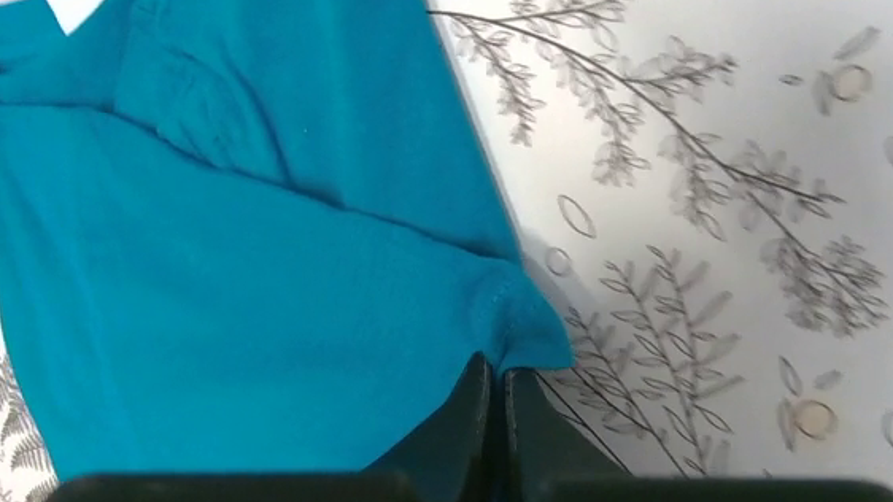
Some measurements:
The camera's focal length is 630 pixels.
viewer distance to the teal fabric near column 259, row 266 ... 18.0 cm
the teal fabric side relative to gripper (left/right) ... left
